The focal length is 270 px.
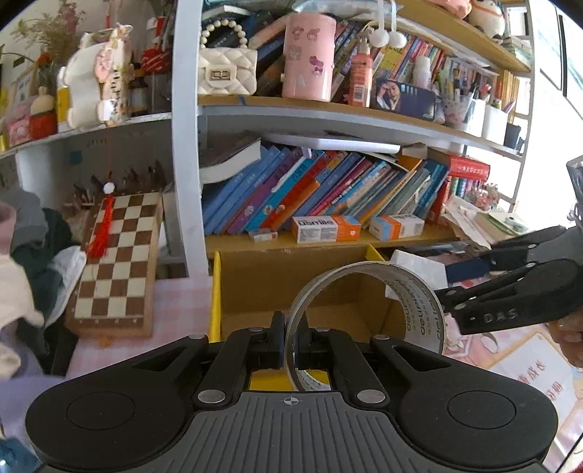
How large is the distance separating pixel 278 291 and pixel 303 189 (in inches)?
9.83

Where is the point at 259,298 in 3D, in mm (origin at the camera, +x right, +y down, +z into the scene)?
(-52, 75, 425)

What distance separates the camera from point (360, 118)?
55.3 cm

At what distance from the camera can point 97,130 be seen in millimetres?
550

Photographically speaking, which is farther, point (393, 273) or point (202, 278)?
point (202, 278)

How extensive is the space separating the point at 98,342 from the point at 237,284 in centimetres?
25.0

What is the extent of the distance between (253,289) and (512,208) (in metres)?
0.84

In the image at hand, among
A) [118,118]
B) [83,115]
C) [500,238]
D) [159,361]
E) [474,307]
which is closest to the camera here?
[159,361]

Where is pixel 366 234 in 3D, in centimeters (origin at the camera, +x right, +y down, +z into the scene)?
(17.9, -4.1, 63.9)

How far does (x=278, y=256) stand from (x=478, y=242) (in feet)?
1.51

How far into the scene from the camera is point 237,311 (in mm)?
431

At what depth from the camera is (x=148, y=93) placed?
41.3 centimetres

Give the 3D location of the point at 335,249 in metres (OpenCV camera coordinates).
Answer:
(0.065, -0.002, 0.409)

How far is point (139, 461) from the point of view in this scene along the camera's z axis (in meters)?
0.03

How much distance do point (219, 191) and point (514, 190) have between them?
880mm

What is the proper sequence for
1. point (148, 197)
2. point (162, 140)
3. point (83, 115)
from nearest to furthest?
point (83, 115)
point (148, 197)
point (162, 140)

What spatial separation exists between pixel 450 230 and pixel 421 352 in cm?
75.9

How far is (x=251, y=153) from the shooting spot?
1.547 feet

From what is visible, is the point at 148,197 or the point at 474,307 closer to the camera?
the point at 474,307

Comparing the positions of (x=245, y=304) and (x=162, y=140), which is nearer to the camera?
(x=245, y=304)

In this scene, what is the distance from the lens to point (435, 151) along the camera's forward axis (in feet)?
2.34

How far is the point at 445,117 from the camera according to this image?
20.24 inches

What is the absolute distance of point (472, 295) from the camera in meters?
0.14
